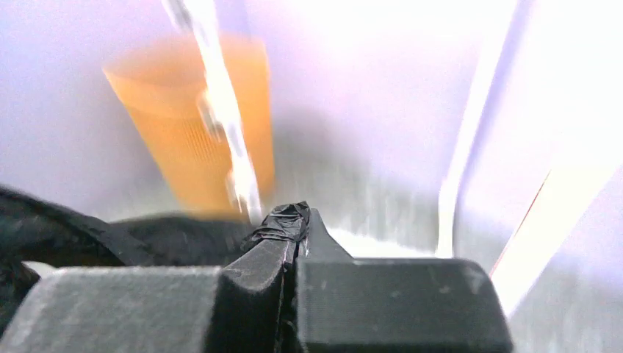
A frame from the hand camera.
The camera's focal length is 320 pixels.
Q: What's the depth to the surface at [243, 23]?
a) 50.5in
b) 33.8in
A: b
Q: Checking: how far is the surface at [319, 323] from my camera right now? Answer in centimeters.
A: 3.0cm
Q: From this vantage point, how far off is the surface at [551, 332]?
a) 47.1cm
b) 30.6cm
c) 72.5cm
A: a
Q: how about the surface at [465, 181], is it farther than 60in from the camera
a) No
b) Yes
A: a
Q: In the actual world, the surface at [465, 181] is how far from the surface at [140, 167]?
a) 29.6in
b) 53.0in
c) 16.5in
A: a
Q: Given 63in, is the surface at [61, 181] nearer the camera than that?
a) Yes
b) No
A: a
